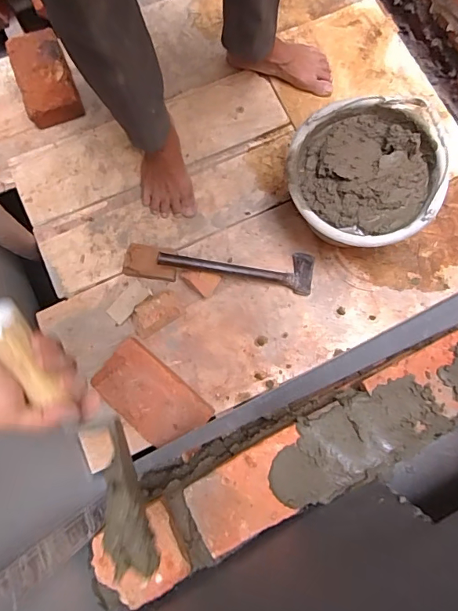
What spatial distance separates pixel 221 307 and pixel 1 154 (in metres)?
0.529

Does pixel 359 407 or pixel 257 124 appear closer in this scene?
pixel 359 407

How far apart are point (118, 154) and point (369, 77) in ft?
1.765

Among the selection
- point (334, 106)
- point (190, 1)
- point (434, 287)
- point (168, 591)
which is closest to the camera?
point (168, 591)

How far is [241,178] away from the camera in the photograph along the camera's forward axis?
33.25 inches

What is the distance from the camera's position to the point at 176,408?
0.724 m

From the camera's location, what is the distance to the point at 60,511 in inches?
26.30

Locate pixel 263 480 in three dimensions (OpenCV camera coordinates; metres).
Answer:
(0.050, 0.239, 0.624)

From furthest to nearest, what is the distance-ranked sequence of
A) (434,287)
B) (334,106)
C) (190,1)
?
(190,1) > (434,287) > (334,106)

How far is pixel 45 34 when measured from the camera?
846 millimetres

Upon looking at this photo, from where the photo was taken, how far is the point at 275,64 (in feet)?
2.678

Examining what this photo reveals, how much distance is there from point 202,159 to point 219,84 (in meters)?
0.172

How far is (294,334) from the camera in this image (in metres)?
0.783

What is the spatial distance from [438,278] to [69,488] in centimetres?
71.5

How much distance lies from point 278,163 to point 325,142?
0.172 metres

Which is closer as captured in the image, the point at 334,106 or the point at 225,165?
the point at 334,106

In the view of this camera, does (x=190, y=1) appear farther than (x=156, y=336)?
Yes

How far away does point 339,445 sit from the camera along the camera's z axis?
0.622 metres

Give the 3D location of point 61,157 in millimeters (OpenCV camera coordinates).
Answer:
(-328, -295, 854)

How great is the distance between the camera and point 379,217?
0.664 meters

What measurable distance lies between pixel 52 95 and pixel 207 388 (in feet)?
2.070

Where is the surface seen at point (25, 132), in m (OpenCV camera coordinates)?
(-0.405, -0.350, 0.866)

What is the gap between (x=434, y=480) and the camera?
2.007ft
